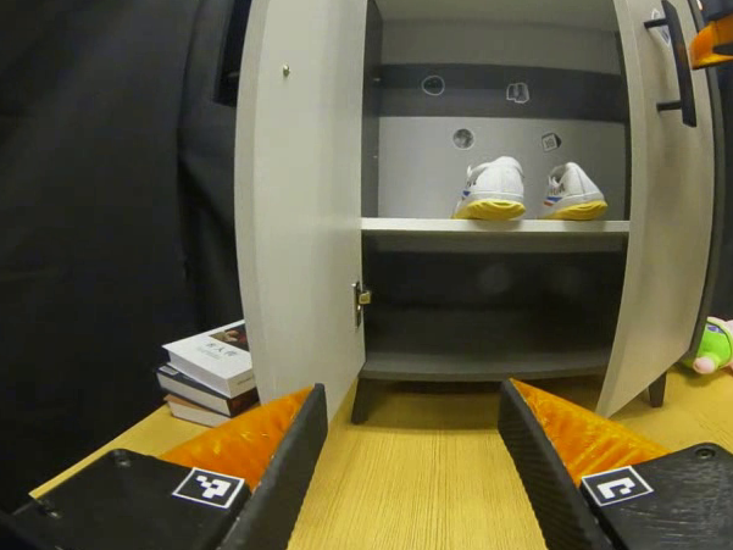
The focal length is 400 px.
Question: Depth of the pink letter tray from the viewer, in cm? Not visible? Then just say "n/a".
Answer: n/a

